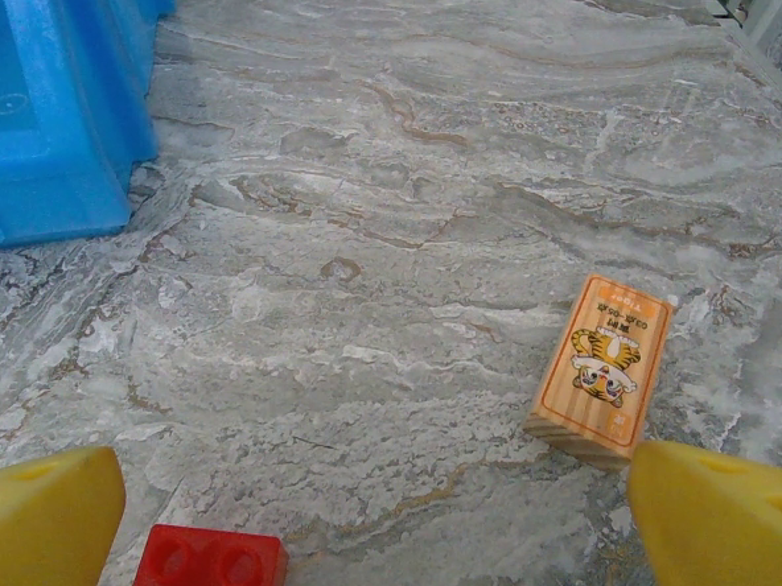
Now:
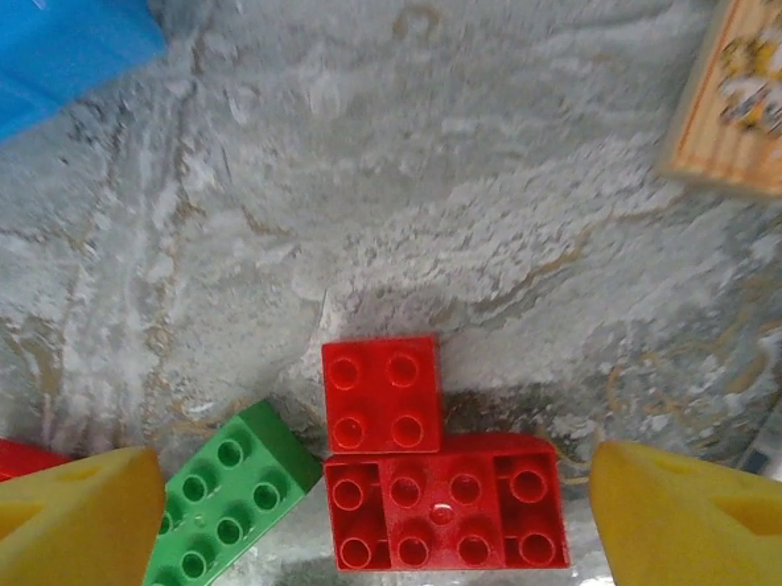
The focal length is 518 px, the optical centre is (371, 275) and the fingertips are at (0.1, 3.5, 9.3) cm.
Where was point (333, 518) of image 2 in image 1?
out of view
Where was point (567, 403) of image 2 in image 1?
out of view
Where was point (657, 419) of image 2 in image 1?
out of view
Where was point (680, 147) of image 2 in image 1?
[542, 398]
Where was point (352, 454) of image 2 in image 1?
out of view
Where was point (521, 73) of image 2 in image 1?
[418, 325]
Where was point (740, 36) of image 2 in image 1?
[584, 327]
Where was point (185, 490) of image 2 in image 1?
out of view
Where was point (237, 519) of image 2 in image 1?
out of view
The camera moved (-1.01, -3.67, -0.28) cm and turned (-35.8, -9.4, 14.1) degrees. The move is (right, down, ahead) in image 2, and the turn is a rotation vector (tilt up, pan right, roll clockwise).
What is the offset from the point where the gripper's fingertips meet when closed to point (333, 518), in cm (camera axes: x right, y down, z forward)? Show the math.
Same point in image 1: out of view, so can't triangulate
Depth: about 14.6 cm
Right of the camera = (x - centre x) * depth / focal length = (333 - 371) * 14.6 / 518 = -1.1 cm
Down from the camera = (y - centre y) * depth / focal length = (518 - 275) * 14.6 / 518 = 6.8 cm
Offset = (right, down, depth) - fingertips = (-1.1, 6.8, 14.6) - (0.1, 3.5, 9.3) = (-1.2, 3.3, 5.3) cm
Would the fingertips close on that exact spot? no
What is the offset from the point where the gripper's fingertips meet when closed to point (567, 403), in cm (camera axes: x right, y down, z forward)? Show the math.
Same point in image 1: out of view, so can't triangulate
Depth: about 15.0 cm
Right of the camera = (x - centre x) * depth / focal length = (567 - 371) * 15.0 / 518 = 5.7 cm
Down from the camera = (y - centre y) * depth / focal length = (403 - 275) * 15.0 / 518 = 3.7 cm
Offset = (right, down, depth) - fingertips = (5.7, 3.7, 15.0) - (0.1, 3.5, 9.3) = (5.6, 0.2, 5.7) cm
Would the fingertips close on that exact spot? no
